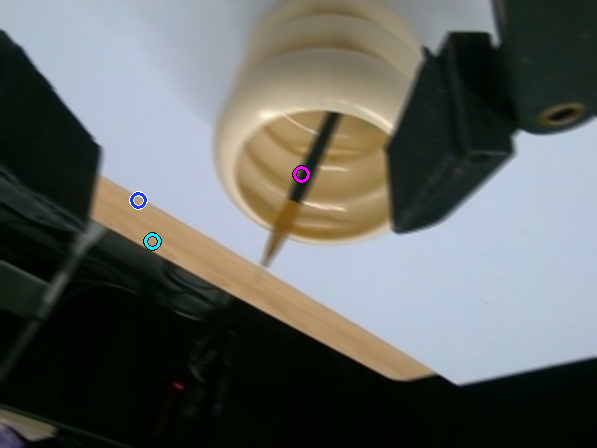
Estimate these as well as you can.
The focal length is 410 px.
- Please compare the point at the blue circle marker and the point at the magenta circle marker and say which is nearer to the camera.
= point at the magenta circle marker
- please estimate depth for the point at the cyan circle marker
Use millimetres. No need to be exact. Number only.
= 437
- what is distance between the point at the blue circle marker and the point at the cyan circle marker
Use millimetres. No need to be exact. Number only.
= 65
